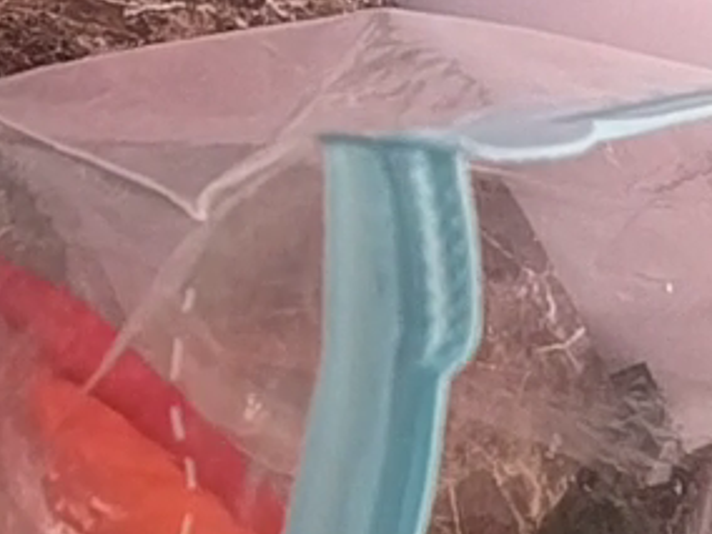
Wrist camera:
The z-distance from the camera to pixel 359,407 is 2.3 in.
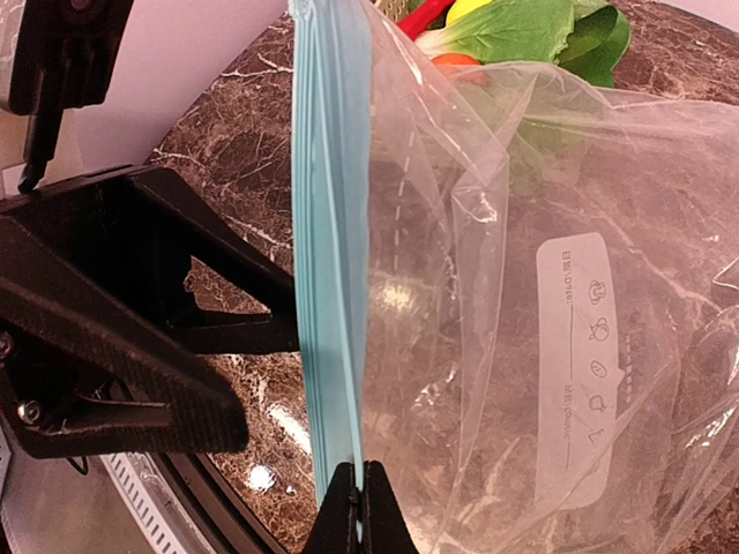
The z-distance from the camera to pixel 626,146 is 10.6 in.
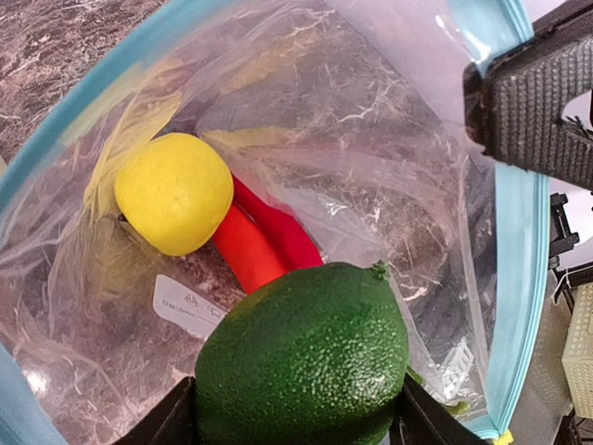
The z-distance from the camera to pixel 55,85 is 10.1 in.
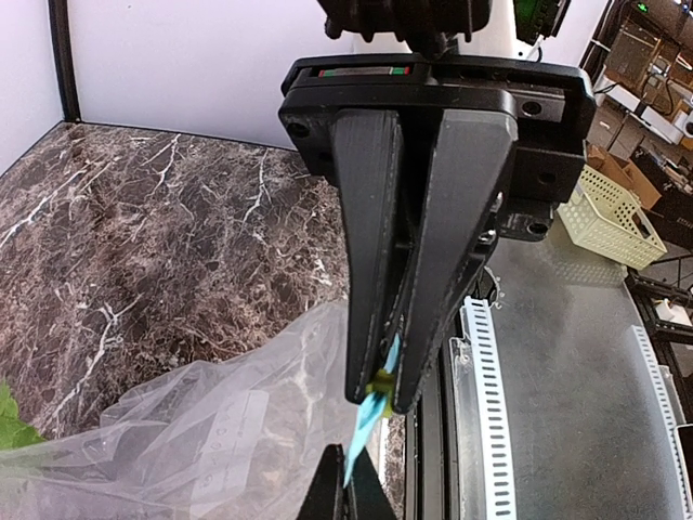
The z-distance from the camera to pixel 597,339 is 18.9 in.
